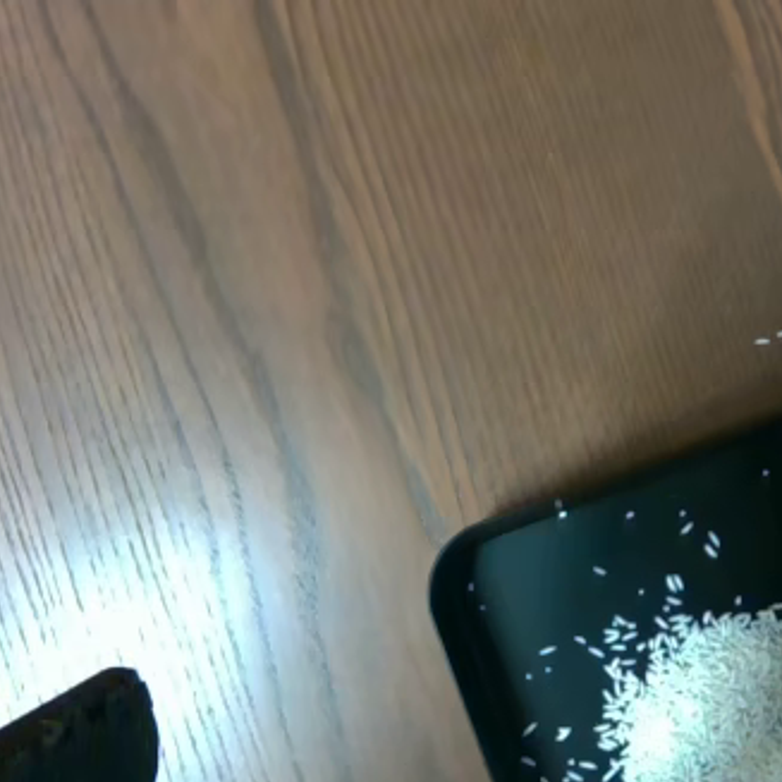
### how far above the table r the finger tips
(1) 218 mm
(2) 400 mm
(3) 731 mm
1

